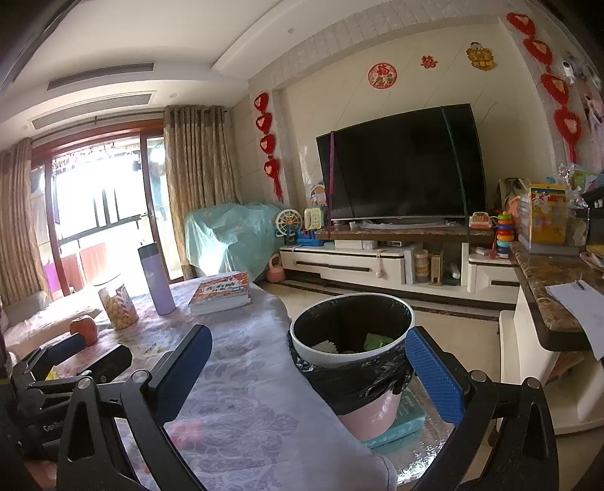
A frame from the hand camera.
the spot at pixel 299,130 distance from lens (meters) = 1.92
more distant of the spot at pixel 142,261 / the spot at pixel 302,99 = spot at pixel 302,99
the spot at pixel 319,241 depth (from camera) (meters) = 1.79
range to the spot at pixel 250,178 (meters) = 2.55
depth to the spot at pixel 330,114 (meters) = 1.67
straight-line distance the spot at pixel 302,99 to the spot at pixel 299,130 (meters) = 0.31
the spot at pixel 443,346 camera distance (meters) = 0.85
